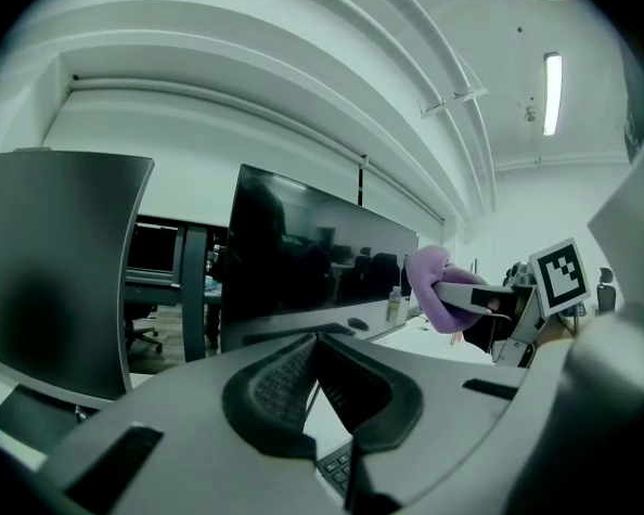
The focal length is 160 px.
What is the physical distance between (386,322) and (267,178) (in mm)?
522

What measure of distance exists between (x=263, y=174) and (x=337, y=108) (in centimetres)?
72.2

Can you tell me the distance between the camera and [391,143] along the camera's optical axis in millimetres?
892

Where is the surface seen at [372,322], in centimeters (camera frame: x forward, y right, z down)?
(45.1, 14.7, 19.0)

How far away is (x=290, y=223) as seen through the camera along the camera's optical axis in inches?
11.13

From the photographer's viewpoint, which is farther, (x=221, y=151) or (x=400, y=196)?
(x=400, y=196)

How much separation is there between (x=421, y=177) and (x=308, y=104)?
103.9cm

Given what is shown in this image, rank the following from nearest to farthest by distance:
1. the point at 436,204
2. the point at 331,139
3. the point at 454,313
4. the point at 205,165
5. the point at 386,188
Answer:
the point at 454,313
the point at 205,165
the point at 331,139
the point at 386,188
the point at 436,204

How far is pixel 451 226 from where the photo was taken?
2.00m

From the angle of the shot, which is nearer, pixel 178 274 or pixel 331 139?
pixel 178 274

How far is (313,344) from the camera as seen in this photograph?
0.10 metres

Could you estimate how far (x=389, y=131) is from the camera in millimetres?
930

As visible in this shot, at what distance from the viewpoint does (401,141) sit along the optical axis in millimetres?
1007

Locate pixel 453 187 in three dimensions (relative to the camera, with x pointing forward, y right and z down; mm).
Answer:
(1527, 1539, -810)

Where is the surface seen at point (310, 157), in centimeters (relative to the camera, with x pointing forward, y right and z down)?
(80.2, -6.0, -54.1)

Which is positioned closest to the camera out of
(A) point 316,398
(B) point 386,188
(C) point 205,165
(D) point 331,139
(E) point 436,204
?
(A) point 316,398

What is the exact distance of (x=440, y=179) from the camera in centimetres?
141.5

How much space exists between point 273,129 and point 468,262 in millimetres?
3516

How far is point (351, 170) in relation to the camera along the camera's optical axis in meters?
0.99

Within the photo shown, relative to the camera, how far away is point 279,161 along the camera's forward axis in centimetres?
70.2

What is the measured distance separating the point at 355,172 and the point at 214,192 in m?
0.85

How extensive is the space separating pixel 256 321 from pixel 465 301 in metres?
0.31

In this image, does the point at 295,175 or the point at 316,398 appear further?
the point at 295,175
